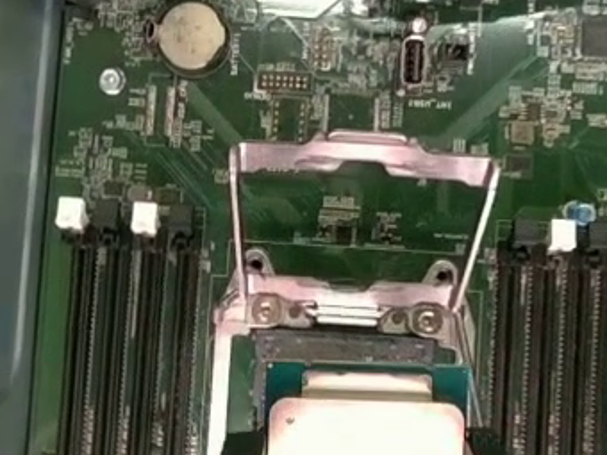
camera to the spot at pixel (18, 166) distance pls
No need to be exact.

20 centimeters.

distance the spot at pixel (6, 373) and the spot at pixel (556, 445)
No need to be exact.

16 centimeters.

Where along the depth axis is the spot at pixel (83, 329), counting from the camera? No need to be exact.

21 centimeters.

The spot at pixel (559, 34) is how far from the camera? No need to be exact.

21 centimeters.

